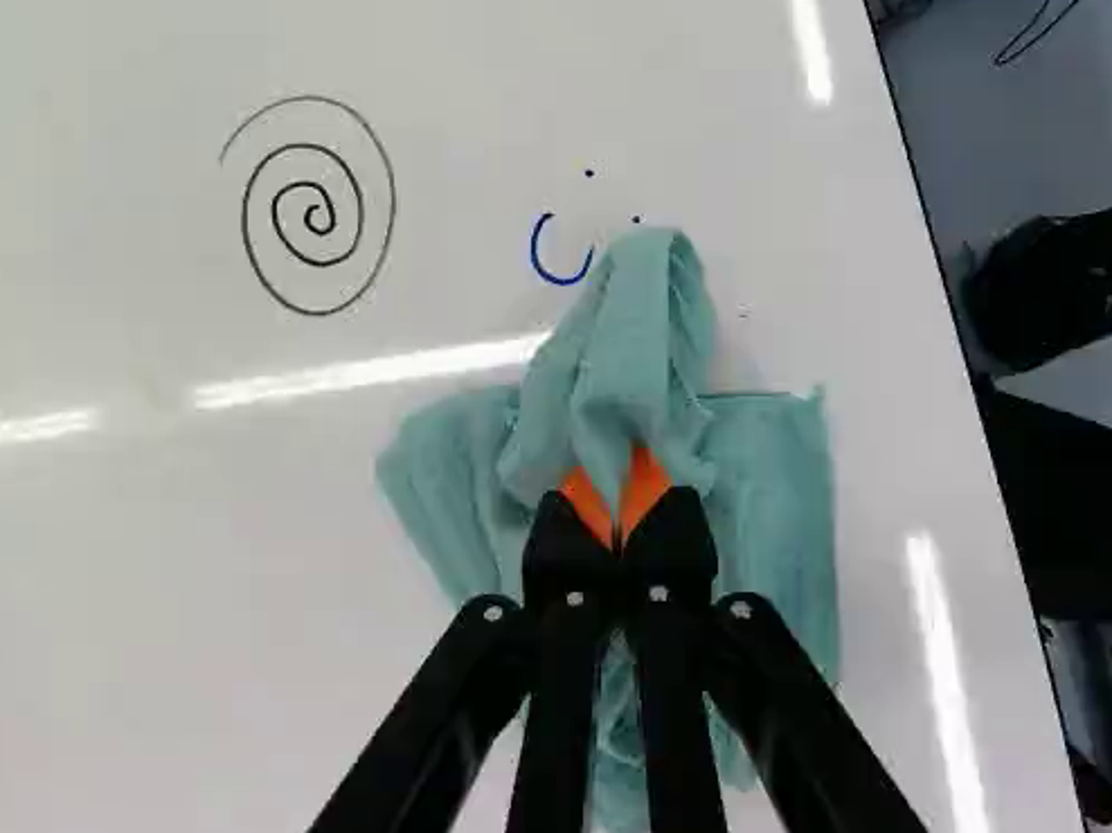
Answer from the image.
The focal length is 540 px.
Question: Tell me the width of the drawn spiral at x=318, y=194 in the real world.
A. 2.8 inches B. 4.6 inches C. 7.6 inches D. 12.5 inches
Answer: A. 2.8 inches

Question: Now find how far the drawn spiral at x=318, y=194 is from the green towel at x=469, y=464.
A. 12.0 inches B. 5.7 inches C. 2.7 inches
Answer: B. 5.7 inches

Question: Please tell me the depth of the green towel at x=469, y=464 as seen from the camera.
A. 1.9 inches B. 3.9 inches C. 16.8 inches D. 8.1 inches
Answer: D. 8.1 inches

